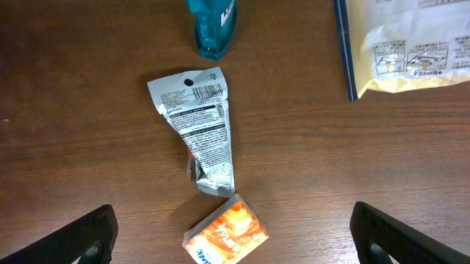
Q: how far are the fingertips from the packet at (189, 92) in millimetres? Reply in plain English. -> Around 169 millimeters, I'd say.
